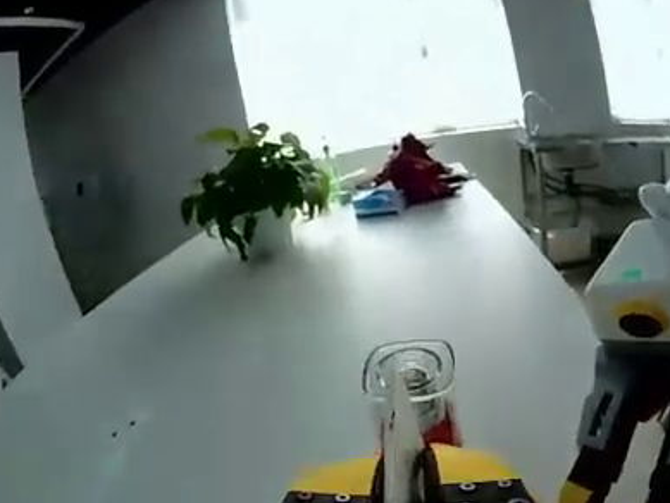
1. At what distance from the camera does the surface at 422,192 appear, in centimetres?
110.2
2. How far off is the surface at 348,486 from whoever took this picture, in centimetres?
8.3
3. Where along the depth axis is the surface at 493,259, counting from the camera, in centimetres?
61.2
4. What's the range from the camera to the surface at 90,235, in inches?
111.4
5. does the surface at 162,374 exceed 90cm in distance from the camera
No.
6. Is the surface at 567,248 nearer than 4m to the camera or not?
Yes.
